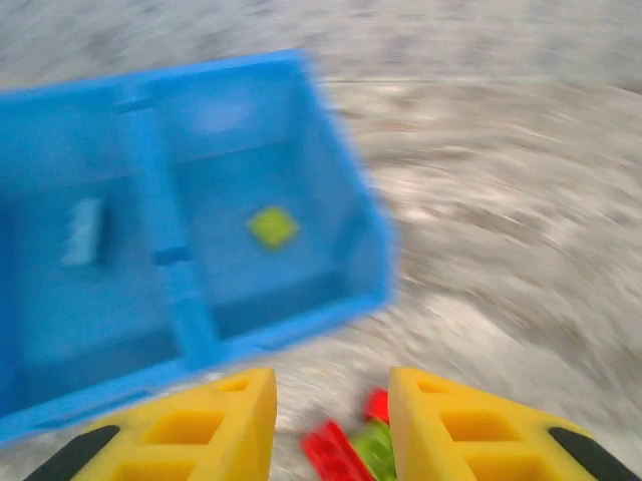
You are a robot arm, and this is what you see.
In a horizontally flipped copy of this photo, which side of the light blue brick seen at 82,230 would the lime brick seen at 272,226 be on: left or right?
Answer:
left
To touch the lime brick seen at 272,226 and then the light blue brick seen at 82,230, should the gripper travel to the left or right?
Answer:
left
